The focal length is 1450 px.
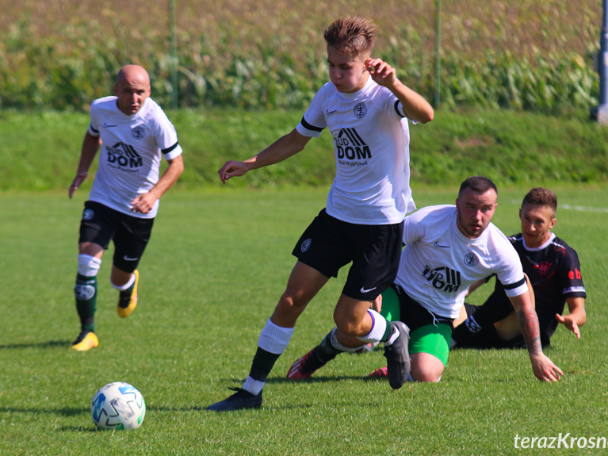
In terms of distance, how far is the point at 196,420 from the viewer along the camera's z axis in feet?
26.8

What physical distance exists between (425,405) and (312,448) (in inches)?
54.4

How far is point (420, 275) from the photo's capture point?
34.9 ft

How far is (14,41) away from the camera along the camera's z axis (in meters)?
48.8

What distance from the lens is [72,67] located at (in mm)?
46937

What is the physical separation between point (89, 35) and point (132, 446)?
42.7 metres

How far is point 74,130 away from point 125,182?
29018 millimetres

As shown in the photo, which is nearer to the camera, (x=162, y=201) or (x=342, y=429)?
(x=342, y=429)

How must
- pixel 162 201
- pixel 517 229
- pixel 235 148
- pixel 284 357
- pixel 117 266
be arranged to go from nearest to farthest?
pixel 284 357
pixel 117 266
pixel 517 229
pixel 162 201
pixel 235 148

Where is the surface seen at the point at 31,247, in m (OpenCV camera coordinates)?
(-4.26, 0.31, 22.62)

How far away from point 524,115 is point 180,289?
25.4 m

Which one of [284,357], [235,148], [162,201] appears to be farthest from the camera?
[235,148]

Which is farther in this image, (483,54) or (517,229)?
(483,54)

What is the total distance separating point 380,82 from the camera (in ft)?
24.7

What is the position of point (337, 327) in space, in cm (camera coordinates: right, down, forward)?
(21, 62, 913)

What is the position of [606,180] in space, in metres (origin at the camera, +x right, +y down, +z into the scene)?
(7.60, -1.20, 36.47)

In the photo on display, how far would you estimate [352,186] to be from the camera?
28.6 ft

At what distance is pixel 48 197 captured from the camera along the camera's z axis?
116ft

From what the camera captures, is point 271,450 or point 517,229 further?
point 517,229

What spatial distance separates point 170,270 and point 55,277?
1.51m

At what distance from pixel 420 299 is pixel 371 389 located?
1.63 meters

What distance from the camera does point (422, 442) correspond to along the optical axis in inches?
278

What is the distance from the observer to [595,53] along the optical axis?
37219 millimetres
